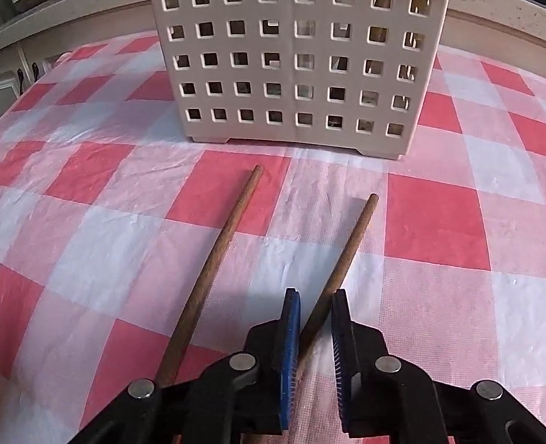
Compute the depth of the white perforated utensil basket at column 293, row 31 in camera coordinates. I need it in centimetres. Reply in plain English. The depth is 14 centimeters.
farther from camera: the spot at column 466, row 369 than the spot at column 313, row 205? No.
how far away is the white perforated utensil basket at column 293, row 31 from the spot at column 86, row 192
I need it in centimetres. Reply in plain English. Roughly 16 centimeters in a straight line.
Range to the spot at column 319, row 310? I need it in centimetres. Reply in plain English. Looks like 13 centimeters.
